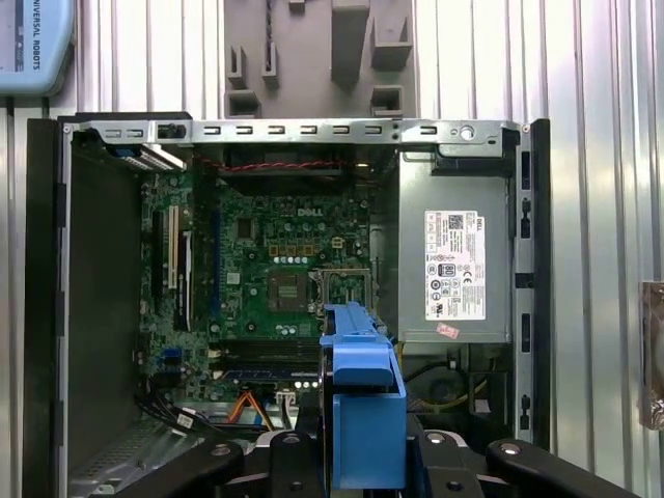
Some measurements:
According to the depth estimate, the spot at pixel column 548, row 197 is 10.9 inches from the camera.
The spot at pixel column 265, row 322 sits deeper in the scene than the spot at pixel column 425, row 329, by 5.6 inches.
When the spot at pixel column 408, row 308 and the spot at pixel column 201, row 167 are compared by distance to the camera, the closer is the spot at pixel column 408, row 308.
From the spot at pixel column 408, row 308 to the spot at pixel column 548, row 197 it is 4.8 inches.
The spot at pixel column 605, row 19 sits 18.0 inches from the camera.
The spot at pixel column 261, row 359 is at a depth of 16.8 inches.
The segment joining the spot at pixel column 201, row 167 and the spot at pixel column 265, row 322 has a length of 6.6 inches.
